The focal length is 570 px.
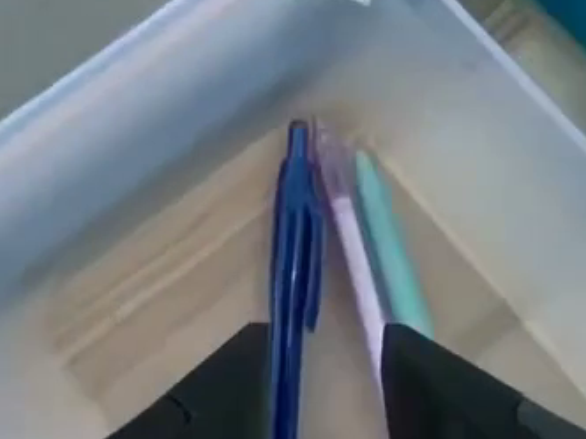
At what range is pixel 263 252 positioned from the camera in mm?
164

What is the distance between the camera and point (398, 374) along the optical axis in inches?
3.53

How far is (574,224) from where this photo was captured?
0.539 feet

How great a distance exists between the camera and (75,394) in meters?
0.15

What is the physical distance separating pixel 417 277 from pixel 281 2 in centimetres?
8.1

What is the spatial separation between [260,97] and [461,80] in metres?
0.06

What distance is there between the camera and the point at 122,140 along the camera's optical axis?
136 millimetres

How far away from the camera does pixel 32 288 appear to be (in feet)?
0.52

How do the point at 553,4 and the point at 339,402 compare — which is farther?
the point at 553,4

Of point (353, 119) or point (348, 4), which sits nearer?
point (348, 4)

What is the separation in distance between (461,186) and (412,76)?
34 mm

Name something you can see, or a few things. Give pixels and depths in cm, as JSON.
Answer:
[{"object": "blue pen", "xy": [295, 267], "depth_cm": 15.4}]

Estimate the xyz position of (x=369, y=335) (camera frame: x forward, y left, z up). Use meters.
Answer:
(0.151, -0.020, -0.031)

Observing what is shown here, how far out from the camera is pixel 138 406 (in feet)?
0.50

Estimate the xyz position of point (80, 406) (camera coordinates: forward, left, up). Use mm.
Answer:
(153, 58, -51)

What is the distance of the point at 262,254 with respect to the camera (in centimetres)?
16.3

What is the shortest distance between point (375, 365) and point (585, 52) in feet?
0.39

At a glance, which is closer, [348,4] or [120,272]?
[348,4]
